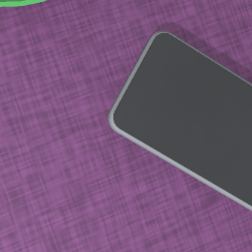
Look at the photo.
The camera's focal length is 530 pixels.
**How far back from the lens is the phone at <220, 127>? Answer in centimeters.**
36.7 cm, roughly.

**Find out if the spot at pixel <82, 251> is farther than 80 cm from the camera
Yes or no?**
No

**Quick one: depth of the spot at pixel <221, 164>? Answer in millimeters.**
I'd estimate 366 mm.

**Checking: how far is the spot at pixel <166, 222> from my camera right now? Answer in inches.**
It's roughly 14.3 in from the lens.

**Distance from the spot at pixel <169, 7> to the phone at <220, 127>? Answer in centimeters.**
It comes to 9.0 cm.

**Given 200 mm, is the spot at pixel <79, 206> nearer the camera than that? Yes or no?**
No

